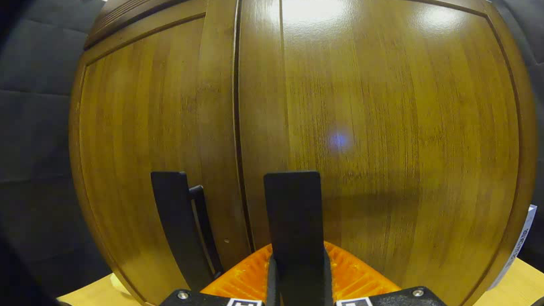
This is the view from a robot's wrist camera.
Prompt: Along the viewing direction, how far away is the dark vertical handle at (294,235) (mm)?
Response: Close to 113 mm.

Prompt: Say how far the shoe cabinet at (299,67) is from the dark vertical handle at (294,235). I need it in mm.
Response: Straight line: 124 mm.

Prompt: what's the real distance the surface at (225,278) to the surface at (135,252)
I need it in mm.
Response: Roughly 180 mm.

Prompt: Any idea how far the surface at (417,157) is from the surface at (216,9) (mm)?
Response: About 219 mm.

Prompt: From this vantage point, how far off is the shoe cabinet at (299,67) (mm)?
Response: Looks like 139 mm.

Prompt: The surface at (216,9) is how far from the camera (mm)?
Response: It's about 150 mm away.

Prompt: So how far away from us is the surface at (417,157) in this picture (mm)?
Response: About 125 mm from the camera.

